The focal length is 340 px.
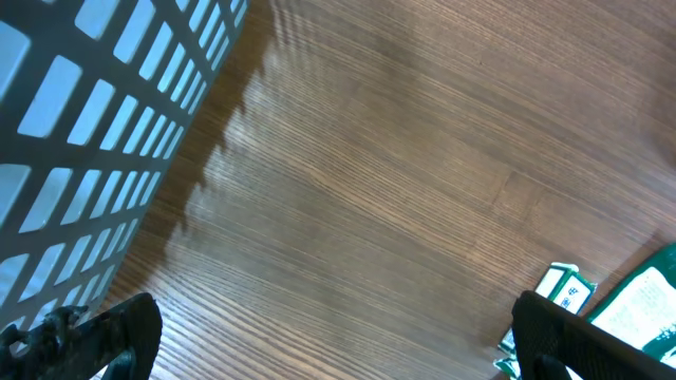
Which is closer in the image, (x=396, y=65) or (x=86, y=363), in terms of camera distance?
(x=86, y=363)

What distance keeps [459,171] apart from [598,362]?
267 millimetres

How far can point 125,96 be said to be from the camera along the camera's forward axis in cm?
14.9

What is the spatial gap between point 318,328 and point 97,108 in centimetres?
24.4

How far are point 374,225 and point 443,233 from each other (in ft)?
0.213

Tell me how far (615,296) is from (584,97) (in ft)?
0.636

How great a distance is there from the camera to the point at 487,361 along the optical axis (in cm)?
31.8

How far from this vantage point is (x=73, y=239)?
0.545 ft

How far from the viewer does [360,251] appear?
0.309 meters

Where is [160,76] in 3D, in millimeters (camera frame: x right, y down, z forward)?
(-91, -58, 173)

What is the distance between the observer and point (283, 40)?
0.306m

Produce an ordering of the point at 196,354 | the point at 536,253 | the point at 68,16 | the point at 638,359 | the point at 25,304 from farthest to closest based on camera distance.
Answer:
the point at 536,253 > the point at 196,354 > the point at 25,304 > the point at 68,16 > the point at 638,359

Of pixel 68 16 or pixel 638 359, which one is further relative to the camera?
pixel 68 16

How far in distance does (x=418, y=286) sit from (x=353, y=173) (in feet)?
0.392

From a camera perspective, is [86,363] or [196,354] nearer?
[86,363]

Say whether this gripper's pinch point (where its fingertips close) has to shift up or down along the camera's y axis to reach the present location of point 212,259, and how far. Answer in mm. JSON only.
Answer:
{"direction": "down", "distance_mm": 26}

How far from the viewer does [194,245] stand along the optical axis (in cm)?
29.6

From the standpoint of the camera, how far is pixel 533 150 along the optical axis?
0.326 meters

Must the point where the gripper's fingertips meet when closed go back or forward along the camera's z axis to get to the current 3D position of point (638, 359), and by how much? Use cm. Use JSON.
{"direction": "back", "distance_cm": 3.3}

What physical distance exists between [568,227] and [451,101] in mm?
166

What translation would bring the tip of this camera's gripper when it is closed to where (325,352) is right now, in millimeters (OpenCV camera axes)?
(-11, 110, 209)

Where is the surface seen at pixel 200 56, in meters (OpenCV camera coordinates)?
(-0.087, -0.084, 0.213)

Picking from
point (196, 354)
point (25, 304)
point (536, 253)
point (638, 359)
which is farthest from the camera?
point (536, 253)

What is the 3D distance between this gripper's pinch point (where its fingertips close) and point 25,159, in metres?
0.109

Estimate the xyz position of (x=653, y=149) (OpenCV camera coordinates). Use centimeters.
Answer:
(31.2, -4.1, 33.7)

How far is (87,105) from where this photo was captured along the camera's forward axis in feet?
0.413

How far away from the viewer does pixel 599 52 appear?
33.3cm
